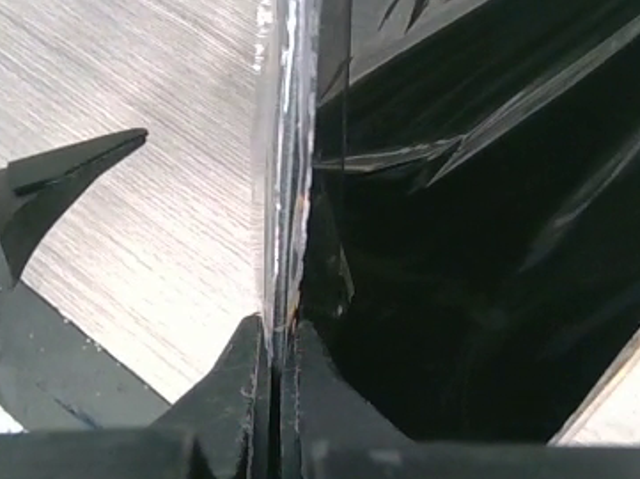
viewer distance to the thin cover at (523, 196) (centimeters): 36.9
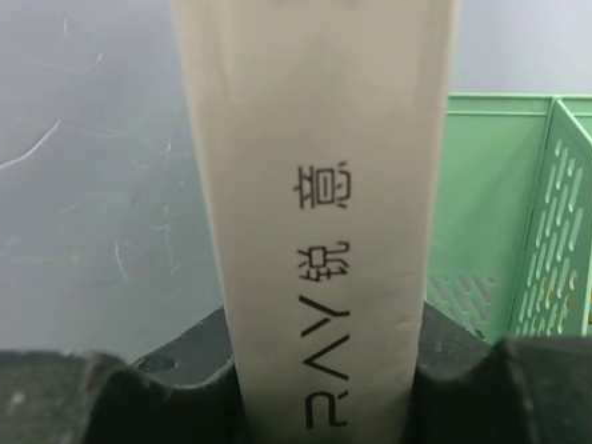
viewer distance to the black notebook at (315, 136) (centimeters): 5.0
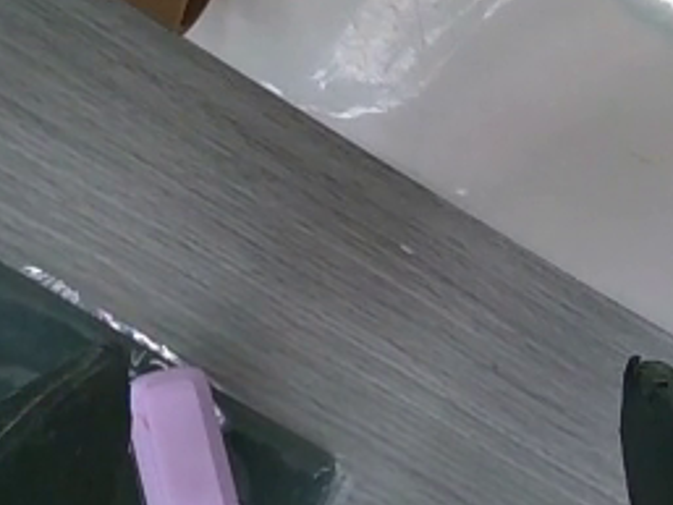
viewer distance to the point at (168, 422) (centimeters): 27.8
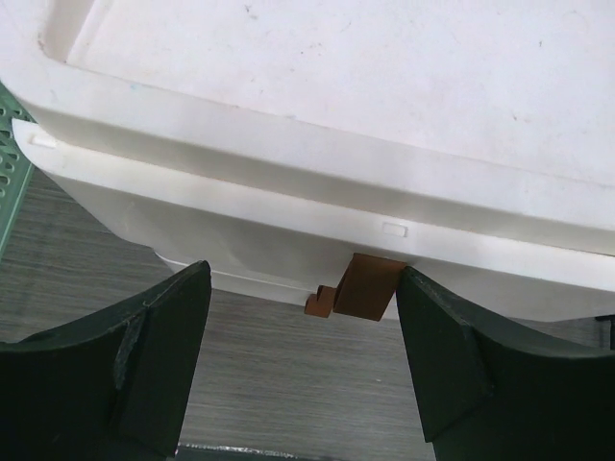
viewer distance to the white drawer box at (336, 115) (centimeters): 16.8
